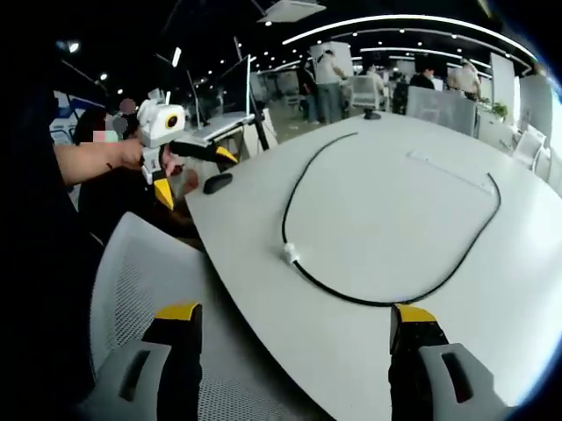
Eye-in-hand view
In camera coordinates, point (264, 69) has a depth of 4.197m.
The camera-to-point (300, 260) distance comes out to 0.279m.
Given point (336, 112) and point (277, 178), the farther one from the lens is point (336, 112).
